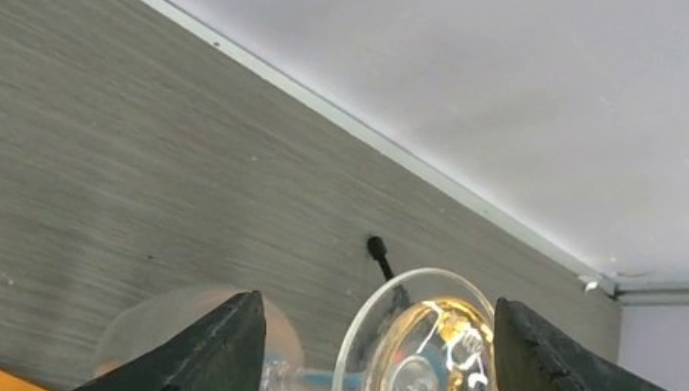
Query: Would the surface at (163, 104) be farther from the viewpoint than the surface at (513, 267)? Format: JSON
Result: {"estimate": false}
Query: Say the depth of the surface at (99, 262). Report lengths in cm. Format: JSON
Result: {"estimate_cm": 46.9}
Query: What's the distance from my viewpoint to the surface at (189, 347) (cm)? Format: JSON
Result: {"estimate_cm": 10.8}
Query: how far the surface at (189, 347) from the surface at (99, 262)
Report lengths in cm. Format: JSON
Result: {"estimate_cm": 39.0}
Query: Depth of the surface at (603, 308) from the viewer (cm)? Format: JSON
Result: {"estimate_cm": 93.8}
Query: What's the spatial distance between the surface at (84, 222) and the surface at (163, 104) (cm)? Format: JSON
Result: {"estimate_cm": 11.1}
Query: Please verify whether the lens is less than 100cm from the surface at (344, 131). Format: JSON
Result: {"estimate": true}
